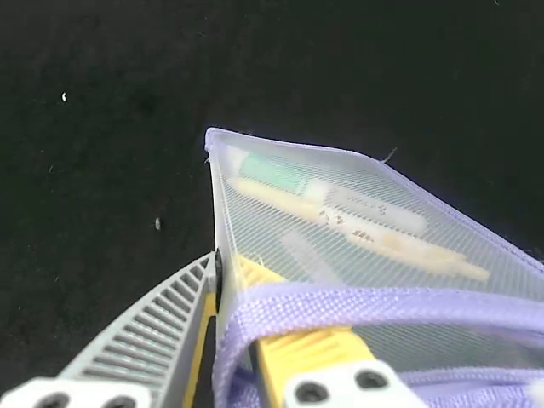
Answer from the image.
Operator: How far is the surface at (353, 43) from me, looking through this camera, in cm? A rough figure will do. Spell it out.
Robot: Thirty-two centimetres
Operator: So how far away from us is the surface at (186, 167) in this picture, in cm? A rough figure will do. Spell it out.
Robot: Twenty-eight centimetres
Operator: distance camera the surface at (226, 163)
[cm] A rough figure will do. Spell it out.
Robot: Twenty-five centimetres
